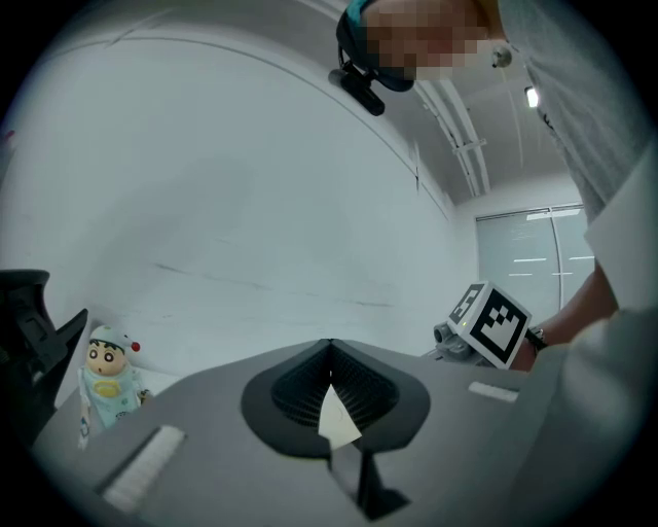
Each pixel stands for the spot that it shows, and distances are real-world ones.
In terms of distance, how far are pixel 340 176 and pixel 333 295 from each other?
1.665ft

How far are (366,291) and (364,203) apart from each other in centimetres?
42.4

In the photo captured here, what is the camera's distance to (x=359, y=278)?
68.7 cm

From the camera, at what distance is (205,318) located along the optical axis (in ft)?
1.150

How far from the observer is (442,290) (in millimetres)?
1457

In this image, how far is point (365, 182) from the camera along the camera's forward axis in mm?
713

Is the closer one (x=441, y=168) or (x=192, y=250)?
(x=192, y=250)

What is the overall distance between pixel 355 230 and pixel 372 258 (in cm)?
17.4

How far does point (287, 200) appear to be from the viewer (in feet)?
1.615

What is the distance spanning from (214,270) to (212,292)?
0.208 feet

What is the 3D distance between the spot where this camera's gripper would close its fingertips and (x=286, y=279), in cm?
41.0

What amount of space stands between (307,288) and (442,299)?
5.428 feet

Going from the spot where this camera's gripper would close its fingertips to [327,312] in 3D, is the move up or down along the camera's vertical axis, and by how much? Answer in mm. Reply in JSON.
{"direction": "down", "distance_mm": 144}

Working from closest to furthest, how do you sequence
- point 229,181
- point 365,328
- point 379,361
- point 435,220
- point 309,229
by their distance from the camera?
point 379,361 → point 229,181 → point 309,229 → point 365,328 → point 435,220

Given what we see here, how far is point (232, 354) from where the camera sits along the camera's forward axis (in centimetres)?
38.6

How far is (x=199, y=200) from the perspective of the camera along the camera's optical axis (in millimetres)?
341

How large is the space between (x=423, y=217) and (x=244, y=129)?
4.186ft

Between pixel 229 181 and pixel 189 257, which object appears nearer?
pixel 189 257

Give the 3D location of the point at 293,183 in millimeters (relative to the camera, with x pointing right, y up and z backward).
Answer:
(-122, 273, -503)

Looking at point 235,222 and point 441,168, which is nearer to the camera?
point 235,222

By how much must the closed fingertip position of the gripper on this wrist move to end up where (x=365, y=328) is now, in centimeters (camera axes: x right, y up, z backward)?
(17.3, -27.5, -60.1)

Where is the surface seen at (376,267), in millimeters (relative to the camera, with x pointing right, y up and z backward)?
(244, -28, -760)

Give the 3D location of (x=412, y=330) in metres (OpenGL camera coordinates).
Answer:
(0.635, -0.522, -1.027)

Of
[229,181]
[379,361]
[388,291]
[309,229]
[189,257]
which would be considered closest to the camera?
[379,361]

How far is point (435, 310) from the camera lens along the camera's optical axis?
1.331m

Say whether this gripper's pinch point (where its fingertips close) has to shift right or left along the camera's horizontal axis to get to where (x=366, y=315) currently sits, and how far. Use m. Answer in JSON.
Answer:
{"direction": "right", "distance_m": 0.176}

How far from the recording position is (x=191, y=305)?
332 millimetres
